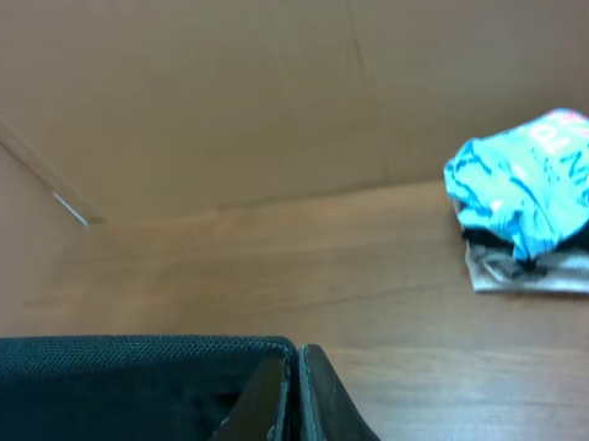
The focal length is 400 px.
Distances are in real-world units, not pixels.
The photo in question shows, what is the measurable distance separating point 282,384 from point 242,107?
2.520 ft

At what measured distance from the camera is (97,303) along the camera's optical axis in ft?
3.08

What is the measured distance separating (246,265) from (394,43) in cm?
51.9

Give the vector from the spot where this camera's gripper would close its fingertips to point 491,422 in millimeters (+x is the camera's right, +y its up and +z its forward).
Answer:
(261, -233, 428)

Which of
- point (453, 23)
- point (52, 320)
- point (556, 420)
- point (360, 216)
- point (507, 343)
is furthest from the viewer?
point (52, 320)

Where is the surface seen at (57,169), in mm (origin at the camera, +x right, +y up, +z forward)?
(-612, 131, 1019)

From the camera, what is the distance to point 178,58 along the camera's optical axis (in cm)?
72.4

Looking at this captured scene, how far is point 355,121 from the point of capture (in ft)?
2.56

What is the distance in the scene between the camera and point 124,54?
733mm

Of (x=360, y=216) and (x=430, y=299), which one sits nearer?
(x=430, y=299)

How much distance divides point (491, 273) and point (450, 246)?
0.10 meters

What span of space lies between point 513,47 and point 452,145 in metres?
0.21

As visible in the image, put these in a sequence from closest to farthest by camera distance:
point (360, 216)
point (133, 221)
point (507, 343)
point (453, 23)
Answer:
point (507, 343) → point (453, 23) → point (360, 216) → point (133, 221)

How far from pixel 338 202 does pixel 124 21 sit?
543 millimetres

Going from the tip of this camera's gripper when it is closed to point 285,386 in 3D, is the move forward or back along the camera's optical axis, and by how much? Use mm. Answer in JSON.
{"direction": "back", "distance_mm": 25}

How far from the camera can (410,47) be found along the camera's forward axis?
0.66 meters

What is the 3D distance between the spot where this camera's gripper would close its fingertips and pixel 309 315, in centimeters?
64.8

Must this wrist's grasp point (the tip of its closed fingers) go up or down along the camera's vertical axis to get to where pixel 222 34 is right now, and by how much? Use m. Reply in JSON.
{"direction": "up", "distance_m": 0.354}

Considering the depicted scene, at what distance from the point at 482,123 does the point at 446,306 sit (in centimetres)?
35.6

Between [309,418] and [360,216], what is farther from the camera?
[360,216]

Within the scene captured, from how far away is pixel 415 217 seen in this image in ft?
2.62

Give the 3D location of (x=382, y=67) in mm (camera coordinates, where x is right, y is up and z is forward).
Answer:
(153, 267, 693)

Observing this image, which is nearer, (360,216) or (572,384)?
(572,384)

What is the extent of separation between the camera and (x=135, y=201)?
106.5 centimetres

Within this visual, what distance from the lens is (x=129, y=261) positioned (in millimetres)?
1004

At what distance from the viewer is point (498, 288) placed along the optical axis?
63.1 centimetres

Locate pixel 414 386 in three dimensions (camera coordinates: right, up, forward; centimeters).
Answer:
(17.6, -24.5, 58.5)
